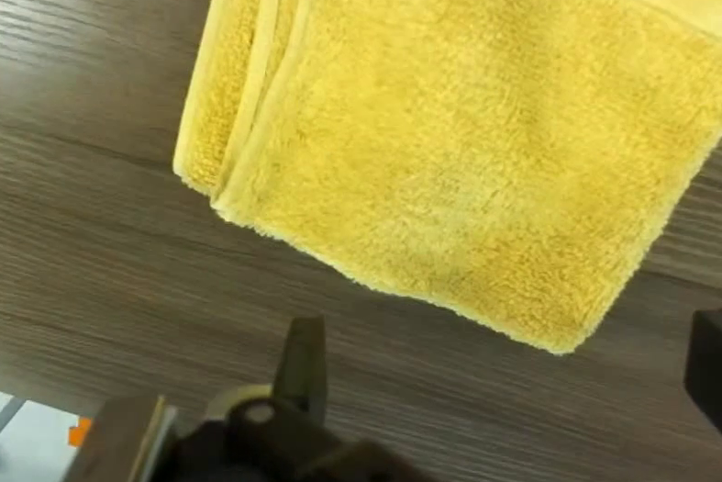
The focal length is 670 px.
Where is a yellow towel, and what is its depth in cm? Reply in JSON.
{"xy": [464, 105], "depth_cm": 23.2}
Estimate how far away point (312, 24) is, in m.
0.231
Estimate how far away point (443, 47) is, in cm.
22.7
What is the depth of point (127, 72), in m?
0.268
